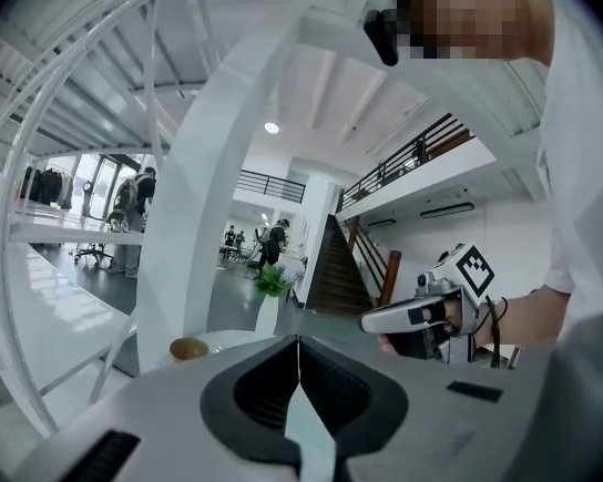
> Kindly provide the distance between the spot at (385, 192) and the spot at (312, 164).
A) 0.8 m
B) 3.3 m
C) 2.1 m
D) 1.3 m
B) 3.3 m
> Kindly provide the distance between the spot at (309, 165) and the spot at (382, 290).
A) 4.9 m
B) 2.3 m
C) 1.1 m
A) 4.9 m
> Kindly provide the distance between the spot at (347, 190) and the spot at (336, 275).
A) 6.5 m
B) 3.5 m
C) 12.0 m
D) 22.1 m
B) 3.5 m
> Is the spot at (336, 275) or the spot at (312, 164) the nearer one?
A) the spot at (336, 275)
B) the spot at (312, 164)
A) the spot at (336, 275)
